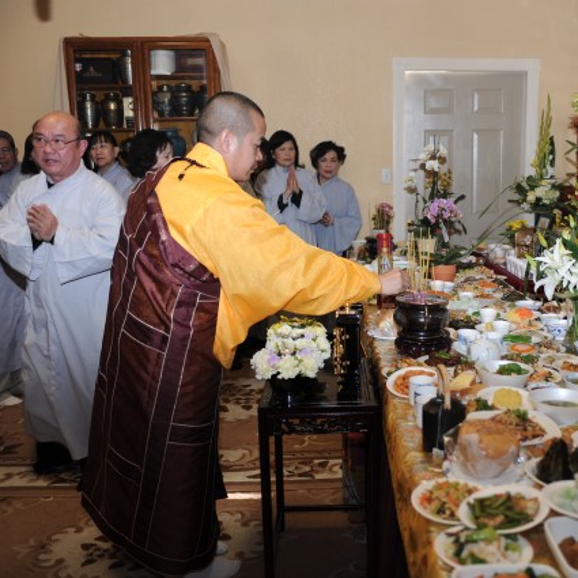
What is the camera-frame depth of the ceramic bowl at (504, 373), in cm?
196.4
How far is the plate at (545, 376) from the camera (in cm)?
199.3
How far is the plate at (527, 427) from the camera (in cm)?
158.8
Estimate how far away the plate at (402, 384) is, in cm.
198.3
